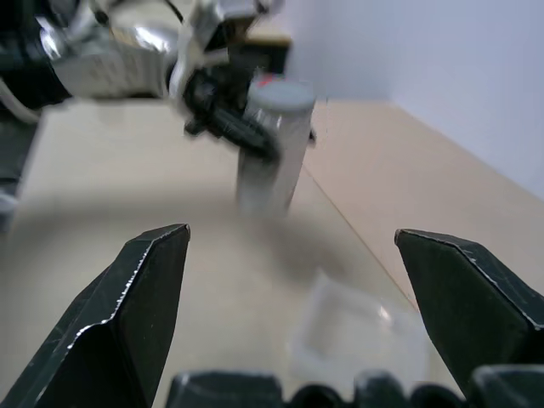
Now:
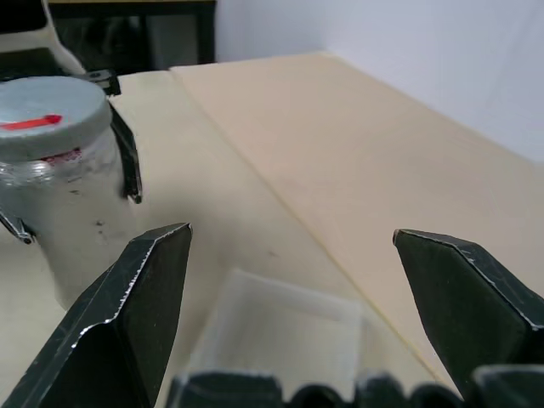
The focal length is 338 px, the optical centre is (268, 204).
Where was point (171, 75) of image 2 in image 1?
hidden
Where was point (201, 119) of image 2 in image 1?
hidden
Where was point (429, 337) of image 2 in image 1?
on the gripper
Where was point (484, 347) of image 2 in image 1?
on the gripper
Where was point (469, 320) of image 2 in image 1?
on the gripper
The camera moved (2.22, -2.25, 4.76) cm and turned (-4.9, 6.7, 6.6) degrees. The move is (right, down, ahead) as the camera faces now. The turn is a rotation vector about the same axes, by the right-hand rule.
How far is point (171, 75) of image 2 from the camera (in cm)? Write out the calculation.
Match in image 1: hidden, so can't triangulate
Depth ~ 63.1 cm
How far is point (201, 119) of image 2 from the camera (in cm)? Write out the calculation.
Match in image 1: hidden, so can't triangulate
Depth ~ 50.9 cm
